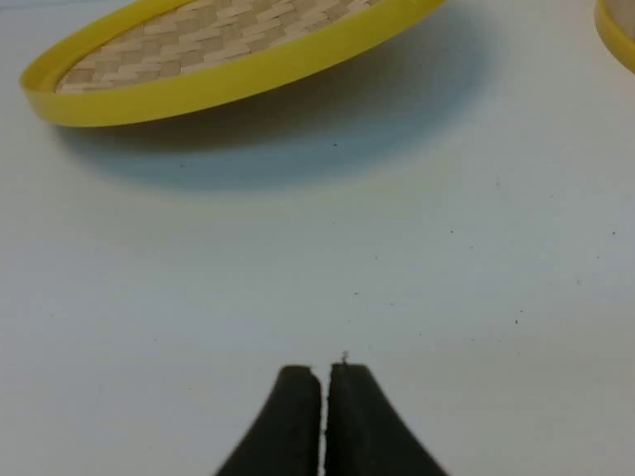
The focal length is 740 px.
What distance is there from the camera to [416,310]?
0.308 meters

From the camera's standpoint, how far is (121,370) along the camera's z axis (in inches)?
11.53

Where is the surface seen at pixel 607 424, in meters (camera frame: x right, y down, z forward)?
(0.103, 0.066, 0.265)

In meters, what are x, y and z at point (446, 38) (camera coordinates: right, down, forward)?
(0.084, -0.130, 0.482)

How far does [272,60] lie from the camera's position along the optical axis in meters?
0.306

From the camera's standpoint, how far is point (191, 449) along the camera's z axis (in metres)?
0.265

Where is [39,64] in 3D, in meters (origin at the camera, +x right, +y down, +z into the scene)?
(-0.158, -0.099, 0.420)

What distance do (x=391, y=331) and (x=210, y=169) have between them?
0.472 ft

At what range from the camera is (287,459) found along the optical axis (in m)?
0.085

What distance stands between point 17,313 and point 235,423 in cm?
11.5

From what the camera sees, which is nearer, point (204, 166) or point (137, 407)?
point (137, 407)

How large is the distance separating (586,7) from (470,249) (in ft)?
0.854

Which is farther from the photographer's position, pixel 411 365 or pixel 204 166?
pixel 204 166

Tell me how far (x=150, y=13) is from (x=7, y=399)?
296mm

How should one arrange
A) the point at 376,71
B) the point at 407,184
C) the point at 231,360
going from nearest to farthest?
the point at 231,360
the point at 407,184
the point at 376,71

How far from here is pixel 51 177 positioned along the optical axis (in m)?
0.390

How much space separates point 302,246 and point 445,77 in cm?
16.8

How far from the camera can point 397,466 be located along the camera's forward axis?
0.084 meters

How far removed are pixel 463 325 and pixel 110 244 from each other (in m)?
0.167

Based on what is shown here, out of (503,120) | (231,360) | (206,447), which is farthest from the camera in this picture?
(503,120)

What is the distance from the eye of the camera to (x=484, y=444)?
26.1 cm

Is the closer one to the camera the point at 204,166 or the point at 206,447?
the point at 206,447

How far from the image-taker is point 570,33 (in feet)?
1.568
